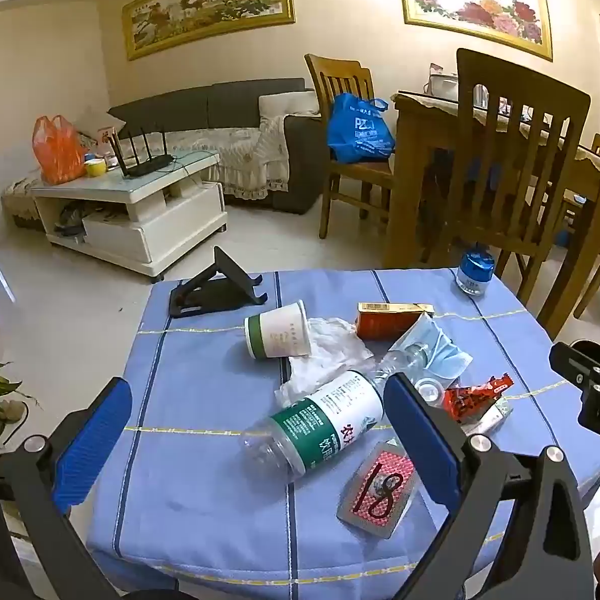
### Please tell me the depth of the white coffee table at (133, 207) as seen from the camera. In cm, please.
120.2 centimetres

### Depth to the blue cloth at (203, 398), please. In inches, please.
13.2 inches

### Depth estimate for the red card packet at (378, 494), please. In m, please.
0.209 metres

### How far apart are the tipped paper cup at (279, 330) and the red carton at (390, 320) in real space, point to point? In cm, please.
13.4 centimetres

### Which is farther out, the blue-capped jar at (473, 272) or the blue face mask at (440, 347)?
the blue-capped jar

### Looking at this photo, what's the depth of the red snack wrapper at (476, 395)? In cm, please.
22.9 centimetres

